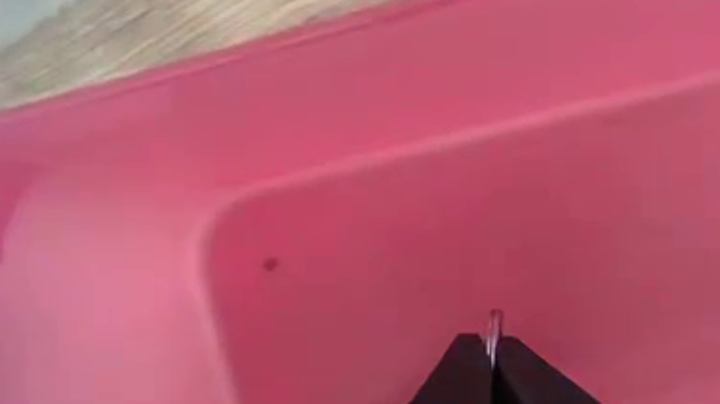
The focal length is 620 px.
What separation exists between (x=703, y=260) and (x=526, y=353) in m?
0.050

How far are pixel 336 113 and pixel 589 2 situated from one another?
0.054 m

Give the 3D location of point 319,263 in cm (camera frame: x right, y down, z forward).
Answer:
(-0.8, 1.3, 13.4)

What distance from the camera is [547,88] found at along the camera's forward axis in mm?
121

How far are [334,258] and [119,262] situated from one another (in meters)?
0.043

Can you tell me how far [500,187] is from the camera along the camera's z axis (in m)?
0.125

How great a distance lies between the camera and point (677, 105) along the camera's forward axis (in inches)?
4.58

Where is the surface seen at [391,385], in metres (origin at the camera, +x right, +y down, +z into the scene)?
(0.007, 0.040, 0.131)

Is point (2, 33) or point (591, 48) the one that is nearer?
point (591, 48)

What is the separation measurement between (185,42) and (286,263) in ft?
0.173

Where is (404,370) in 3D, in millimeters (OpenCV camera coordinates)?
(10, 36, 131)

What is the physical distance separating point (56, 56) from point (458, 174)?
3.72 inches

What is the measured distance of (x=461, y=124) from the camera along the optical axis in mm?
126

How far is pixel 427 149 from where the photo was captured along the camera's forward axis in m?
0.128

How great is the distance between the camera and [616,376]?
120 mm

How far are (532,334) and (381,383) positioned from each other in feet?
0.113

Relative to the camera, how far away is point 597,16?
116mm

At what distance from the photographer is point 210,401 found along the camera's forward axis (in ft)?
0.456

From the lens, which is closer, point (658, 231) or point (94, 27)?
point (658, 231)

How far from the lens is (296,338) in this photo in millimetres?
135
